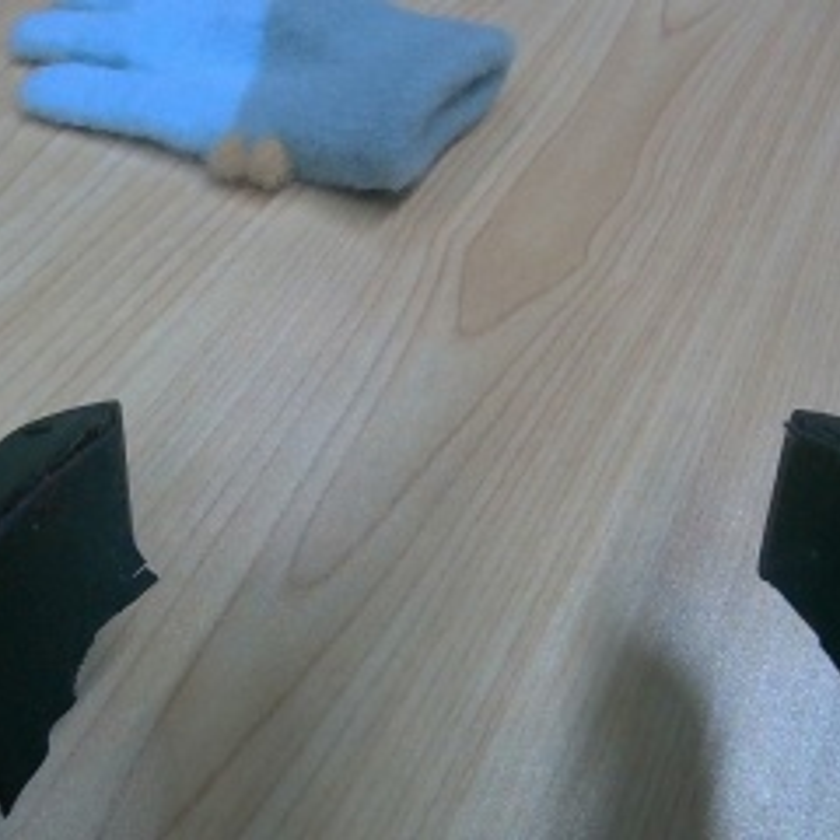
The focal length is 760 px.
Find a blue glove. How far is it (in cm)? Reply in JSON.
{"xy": [323, 92], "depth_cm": 16.6}
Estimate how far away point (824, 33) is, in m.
0.21
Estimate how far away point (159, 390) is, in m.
0.14
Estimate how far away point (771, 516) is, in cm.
9.3
